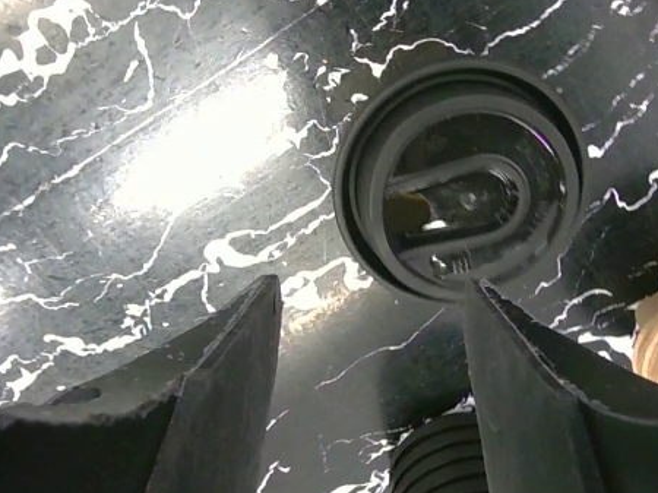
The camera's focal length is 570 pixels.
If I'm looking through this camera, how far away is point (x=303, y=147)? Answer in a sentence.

Along the camera's viewing axis, point (x=303, y=147) is 28.1 centimeters out.

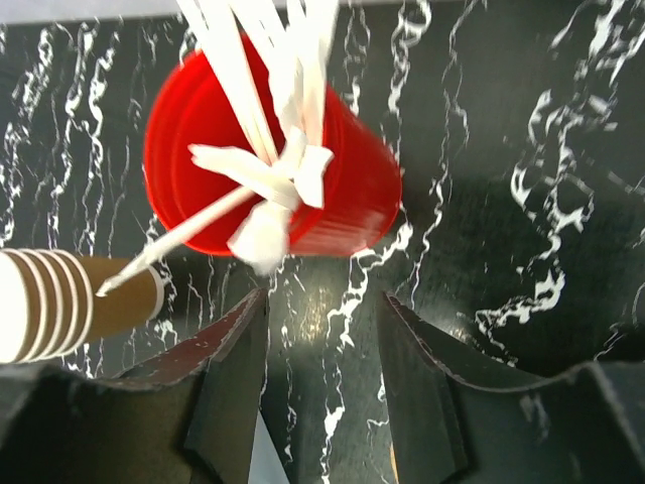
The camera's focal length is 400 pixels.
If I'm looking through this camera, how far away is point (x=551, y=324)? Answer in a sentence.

Along the camera's viewing axis, point (x=551, y=324) is 26.7 centimeters out.

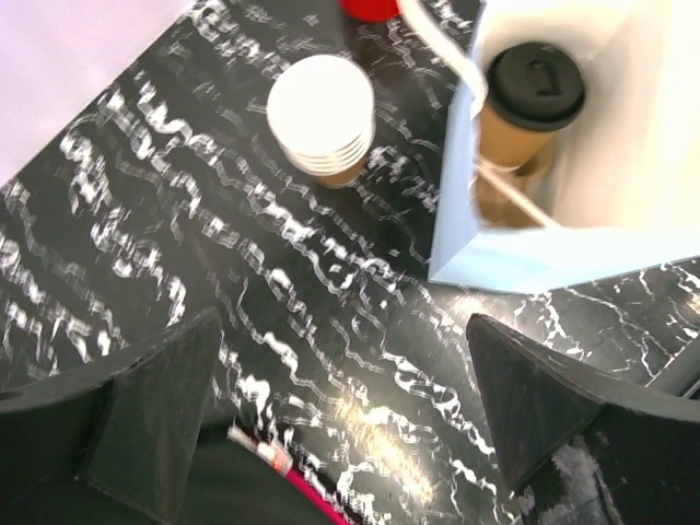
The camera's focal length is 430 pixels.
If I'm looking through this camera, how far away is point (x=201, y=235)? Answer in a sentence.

Along the camera's viewing axis, point (x=201, y=235) is 50.8 centimeters out.

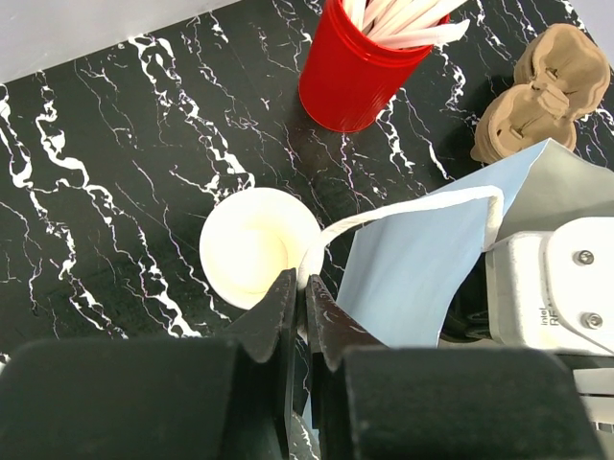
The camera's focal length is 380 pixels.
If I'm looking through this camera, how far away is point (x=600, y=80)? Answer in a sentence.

Along the camera's viewing axis, point (x=600, y=80) is 46.2 centimeters out.

